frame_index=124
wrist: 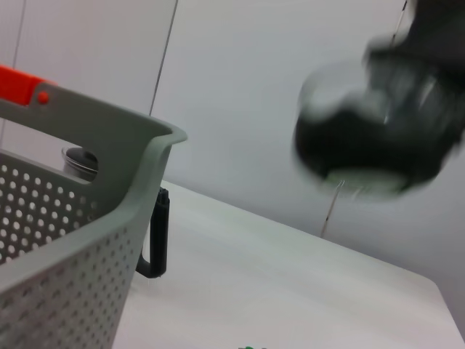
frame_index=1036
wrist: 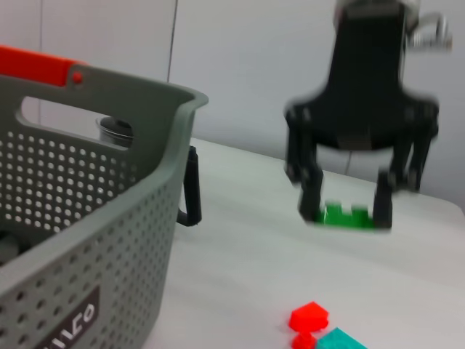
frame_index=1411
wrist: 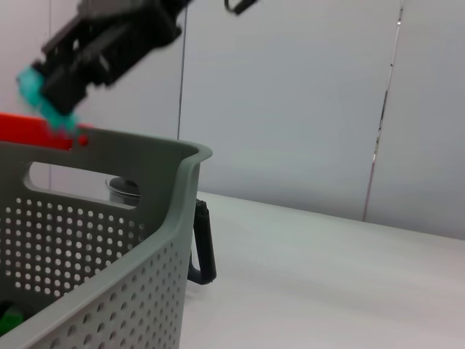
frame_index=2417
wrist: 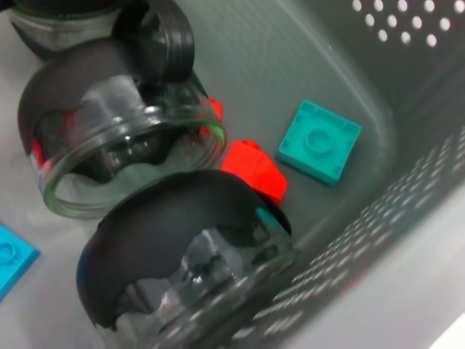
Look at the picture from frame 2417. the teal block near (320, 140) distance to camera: 221 mm
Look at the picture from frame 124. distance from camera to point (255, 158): 839 mm
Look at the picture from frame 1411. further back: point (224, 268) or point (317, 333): point (224, 268)
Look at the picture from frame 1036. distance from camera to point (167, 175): 262 mm
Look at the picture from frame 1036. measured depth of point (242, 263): 484 mm
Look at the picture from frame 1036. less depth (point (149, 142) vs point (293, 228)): point (149, 142)
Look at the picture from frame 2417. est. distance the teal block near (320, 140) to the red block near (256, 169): 40 mm
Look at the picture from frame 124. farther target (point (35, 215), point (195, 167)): point (195, 167)
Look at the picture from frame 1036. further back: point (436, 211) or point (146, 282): point (436, 211)
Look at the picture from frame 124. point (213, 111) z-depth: 839 mm
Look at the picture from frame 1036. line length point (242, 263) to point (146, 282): 200 mm
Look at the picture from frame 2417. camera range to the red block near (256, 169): 204 mm
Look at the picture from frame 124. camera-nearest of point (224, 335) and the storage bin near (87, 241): the storage bin near (87, 241)
